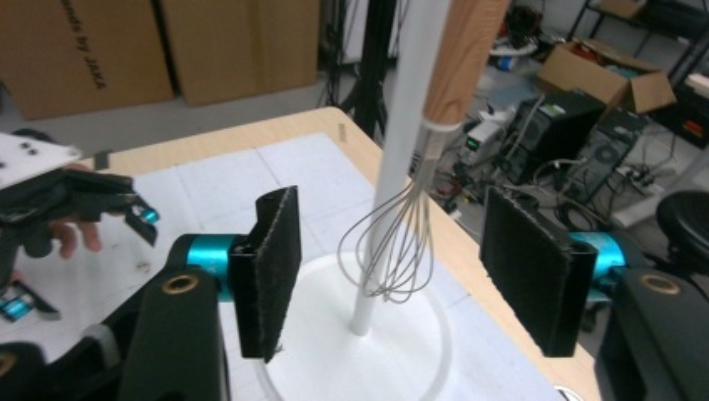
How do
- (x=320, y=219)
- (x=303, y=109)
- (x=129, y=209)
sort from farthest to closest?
(x=303, y=109) > (x=320, y=219) > (x=129, y=209)

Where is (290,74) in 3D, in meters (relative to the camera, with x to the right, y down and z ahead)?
(-0.359, -0.708, 2.042)

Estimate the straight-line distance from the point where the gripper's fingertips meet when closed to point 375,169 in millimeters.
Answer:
526

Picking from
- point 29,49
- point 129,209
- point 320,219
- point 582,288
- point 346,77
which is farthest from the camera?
point 346,77

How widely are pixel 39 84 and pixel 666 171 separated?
298.7cm

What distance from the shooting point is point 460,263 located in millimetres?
495

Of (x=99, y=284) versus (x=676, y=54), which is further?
(x=676, y=54)

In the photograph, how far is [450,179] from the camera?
1.659m

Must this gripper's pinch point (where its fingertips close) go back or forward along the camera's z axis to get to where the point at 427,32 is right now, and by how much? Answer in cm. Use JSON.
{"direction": "forward", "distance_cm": 6.3}

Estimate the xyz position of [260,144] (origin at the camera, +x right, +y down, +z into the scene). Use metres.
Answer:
(-0.170, -0.101, 0.660)

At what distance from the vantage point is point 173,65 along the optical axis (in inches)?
72.58

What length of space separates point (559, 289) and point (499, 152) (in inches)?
70.36

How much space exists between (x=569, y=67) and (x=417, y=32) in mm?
2571

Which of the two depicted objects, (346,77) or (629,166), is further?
(346,77)

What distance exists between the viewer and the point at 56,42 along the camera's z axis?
1.453m

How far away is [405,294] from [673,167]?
2.269m

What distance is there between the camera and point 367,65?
1.339m

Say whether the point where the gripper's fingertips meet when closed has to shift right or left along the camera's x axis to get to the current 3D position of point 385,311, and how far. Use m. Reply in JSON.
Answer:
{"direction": "right", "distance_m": 0.027}

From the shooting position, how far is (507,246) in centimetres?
8.9

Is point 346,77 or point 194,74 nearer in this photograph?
point 194,74

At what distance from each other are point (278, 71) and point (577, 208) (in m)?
1.632

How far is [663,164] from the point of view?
1878 mm

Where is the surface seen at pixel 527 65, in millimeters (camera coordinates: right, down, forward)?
(1357, -1050, 2828)

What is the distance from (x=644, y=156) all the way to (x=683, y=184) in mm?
522

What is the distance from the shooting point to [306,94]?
6.805 feet

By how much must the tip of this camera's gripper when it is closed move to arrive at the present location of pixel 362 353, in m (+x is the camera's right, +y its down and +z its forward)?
(-0.001, 0.153, 0.264)

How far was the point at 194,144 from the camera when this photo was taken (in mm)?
639
